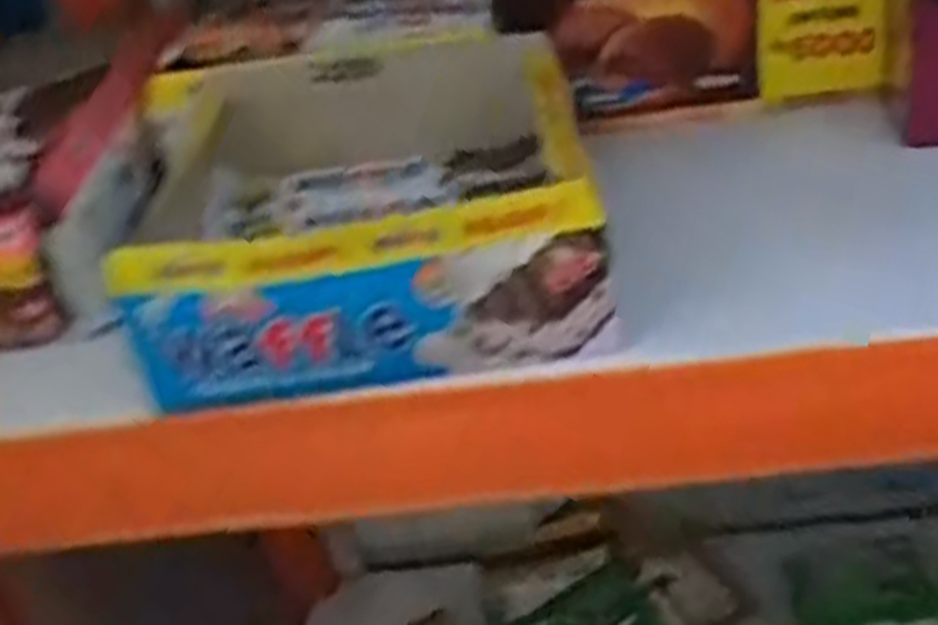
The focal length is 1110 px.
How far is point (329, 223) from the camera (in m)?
0.395
